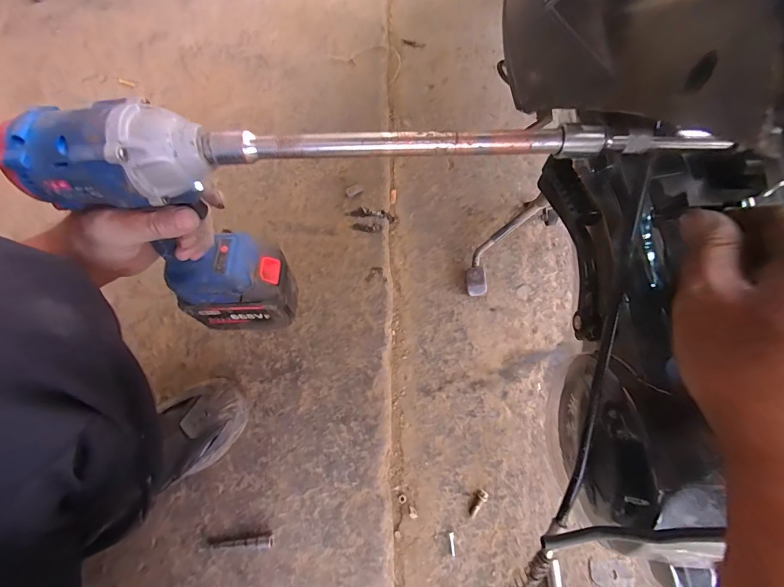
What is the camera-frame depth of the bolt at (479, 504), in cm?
49.9
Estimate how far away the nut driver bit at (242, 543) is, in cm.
47.0
